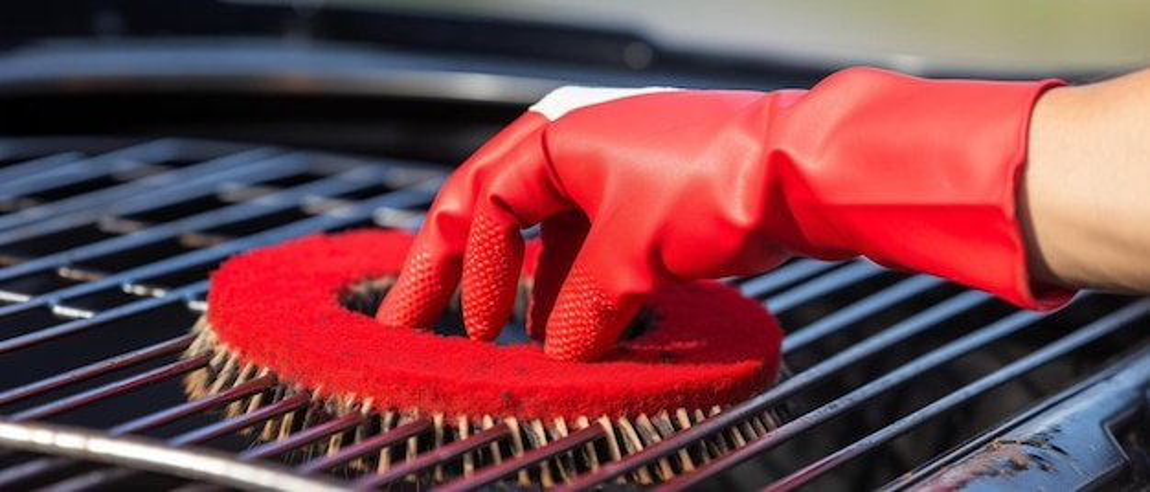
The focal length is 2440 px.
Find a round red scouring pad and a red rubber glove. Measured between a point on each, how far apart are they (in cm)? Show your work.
Round red scouring pad: at (460, 368), depth: about 89.7 cm
Red rubber glove: at (724, 195), depth: about 89.7 cm
Offset across the image: about 11.6 cm
Depth offset = 89.7 - 89.7 = 0.0 cm
Straight-line distance = sqrt(offset across the image^2 + depth offset^2) = sqrt(11.6^2 + 0.0^2) = 11.6 cm
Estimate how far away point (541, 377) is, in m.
0.90
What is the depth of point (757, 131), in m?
0.90
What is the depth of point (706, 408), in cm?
91.8
